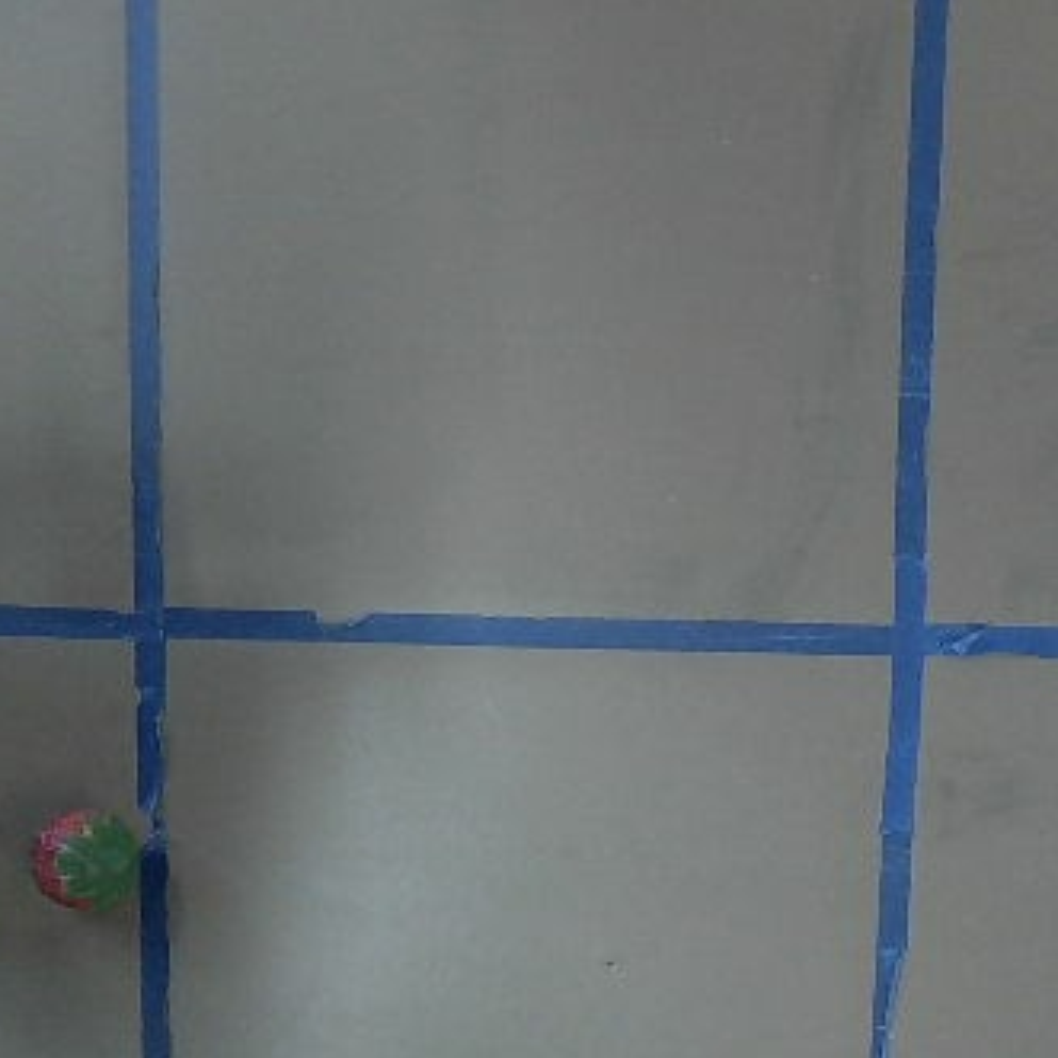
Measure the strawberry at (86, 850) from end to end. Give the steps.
Physical size ≈ 3.1 cm
Opposite edges: (86, 810), (86, 909)
Size in pixels = 909 − 810 = 99 px
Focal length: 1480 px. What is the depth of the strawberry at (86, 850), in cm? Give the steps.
Depth = focal length × physical size ÷ size in pixels = 1480 × 3.1 ÷ 99 = 46.3 cm
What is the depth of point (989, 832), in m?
0.475
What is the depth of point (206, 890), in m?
0.487
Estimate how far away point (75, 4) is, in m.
0.455
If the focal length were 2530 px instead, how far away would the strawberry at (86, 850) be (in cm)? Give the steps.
Depth = focal length × physical size ÷ size in pixels = 2530 × 3.1 ÷ 99 = 79.2 cm
